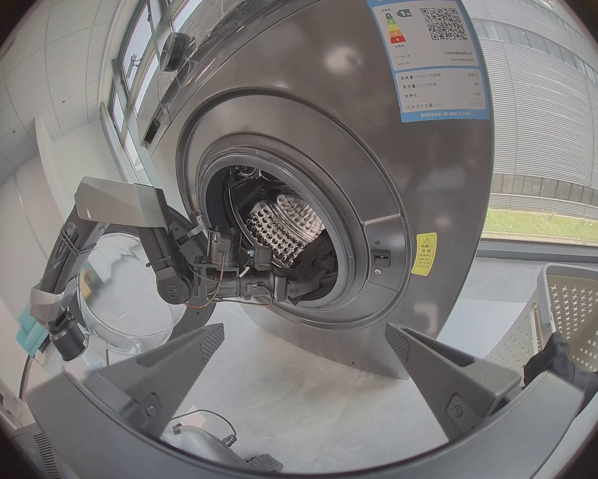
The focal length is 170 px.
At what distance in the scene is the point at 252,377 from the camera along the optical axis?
0.51 m

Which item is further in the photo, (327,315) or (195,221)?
(195,221)

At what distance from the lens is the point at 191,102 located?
0.572 feet

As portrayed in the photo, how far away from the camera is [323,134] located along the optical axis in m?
0.14

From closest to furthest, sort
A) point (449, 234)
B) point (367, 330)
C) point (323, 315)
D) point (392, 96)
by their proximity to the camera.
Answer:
point (392, 96), point (449, 234), point (367, 330), point (323, 315)

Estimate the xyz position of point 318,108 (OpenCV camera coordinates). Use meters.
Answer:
(0.016, -0.110, 0.124)

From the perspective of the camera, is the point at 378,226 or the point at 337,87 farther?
the point at 378,226

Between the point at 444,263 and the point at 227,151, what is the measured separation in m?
0.29

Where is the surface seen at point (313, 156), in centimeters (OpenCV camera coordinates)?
(1.4, -8.1, 15.9)

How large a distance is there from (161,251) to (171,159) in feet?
0.64

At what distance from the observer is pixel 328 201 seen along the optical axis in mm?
183

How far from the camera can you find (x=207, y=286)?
26.1 cm

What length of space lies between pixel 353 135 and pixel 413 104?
52mm

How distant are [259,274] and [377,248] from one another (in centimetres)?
20.5

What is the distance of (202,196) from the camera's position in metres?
0.31

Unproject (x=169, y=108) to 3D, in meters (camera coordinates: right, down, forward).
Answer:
(-0.206, -0.207, 0.195)

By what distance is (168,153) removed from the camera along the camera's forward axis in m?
0.28

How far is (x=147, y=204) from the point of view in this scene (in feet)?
0.65

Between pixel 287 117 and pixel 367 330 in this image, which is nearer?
pixel 287 117

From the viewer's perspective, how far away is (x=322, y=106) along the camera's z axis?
0.12 meters

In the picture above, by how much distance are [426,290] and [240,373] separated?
0.68m

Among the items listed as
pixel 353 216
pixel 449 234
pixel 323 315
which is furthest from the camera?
pixel 323 315

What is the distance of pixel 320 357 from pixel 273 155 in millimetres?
607
